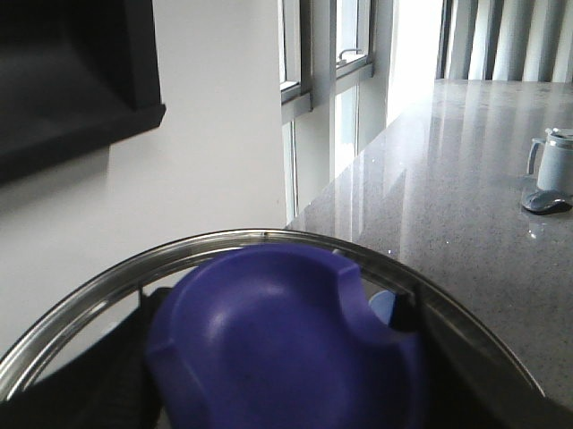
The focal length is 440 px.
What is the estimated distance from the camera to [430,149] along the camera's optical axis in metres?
1.312

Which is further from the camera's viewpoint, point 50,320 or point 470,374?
point 50,320

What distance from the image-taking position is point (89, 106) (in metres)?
0.365

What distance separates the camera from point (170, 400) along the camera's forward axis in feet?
0.258

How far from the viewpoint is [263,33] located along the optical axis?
0.693 m

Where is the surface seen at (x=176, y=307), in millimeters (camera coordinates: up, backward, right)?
(-23, -90, -22)

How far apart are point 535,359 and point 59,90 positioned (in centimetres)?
59.4

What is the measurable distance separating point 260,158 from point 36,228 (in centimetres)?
41.6

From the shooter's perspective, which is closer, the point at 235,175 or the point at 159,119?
the point at 159,119

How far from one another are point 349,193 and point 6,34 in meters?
0.801

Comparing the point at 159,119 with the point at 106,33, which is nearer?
the point at 106,33

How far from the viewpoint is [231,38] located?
61.4 centimetres

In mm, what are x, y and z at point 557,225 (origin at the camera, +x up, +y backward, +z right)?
(-55, -853, 517)

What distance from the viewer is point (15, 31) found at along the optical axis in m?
0.312

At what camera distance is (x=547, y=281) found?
696mm

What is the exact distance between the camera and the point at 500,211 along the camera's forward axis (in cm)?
91.7

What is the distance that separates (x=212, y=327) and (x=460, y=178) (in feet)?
3.602

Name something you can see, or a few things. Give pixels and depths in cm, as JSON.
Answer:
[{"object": "big blue knob", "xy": [282, 344], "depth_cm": 9.3}]
